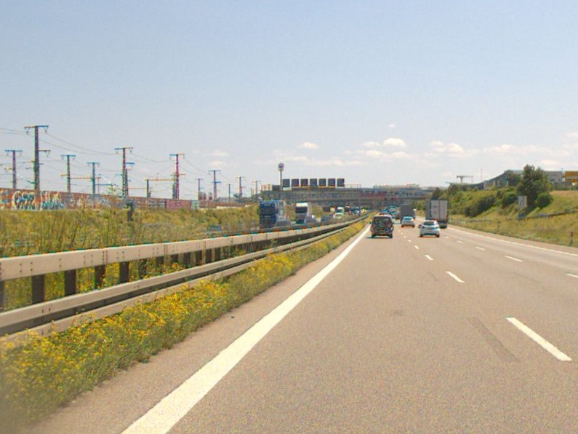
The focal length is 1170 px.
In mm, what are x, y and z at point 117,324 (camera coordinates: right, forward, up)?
(-1698, 11972, -1019)

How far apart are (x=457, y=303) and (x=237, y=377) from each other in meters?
11.1

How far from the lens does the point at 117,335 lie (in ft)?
38.1

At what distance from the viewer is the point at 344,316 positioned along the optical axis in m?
18.7

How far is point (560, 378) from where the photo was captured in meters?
11.4

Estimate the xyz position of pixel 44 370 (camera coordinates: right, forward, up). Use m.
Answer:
(-1.89, 9.41, -1.14)

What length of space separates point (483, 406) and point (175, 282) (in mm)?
9056

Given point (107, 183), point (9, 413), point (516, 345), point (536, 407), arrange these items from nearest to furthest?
1. point (9, 413)
2. point (536, 407)
3. point (516, 345)
4. point (107, 183)

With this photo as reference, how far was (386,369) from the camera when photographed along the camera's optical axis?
1211 centimetres

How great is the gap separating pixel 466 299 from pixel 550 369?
36.2ft

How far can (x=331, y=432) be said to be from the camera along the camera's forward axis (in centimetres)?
857

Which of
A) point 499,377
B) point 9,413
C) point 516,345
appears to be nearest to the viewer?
point 9,413

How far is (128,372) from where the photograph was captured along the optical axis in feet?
39.3

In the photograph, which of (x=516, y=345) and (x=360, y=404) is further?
(x=516, y=345)

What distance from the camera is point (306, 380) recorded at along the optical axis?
1127 cm

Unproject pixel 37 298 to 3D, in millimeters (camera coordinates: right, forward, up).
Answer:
(-2539, 12283, -789)

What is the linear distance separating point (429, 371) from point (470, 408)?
2277 mm

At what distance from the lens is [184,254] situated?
21499mm

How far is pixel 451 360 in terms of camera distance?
1291 centimetres

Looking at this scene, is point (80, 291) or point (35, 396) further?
point (80, 291)

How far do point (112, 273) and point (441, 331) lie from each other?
15.2 ft

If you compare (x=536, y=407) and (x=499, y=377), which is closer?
(x=536, y=407)

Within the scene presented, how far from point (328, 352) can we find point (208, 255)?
34.8ft
